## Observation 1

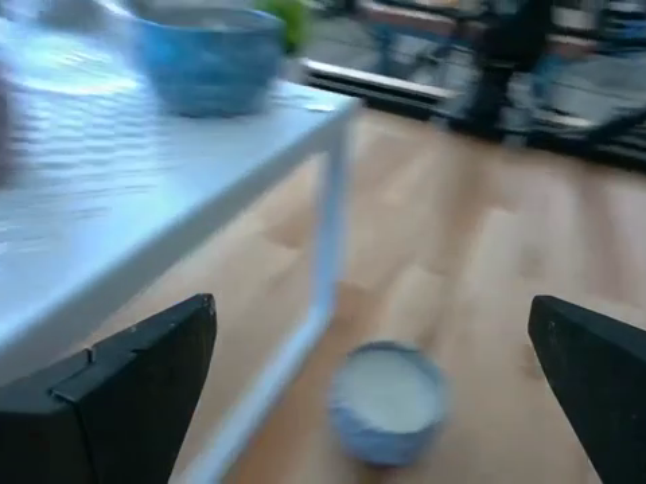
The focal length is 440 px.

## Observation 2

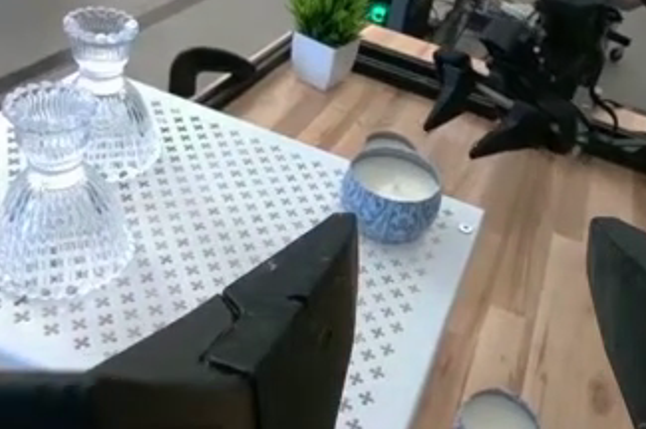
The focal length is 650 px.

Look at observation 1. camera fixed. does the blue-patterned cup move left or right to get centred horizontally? right
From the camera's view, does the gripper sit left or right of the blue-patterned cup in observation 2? left
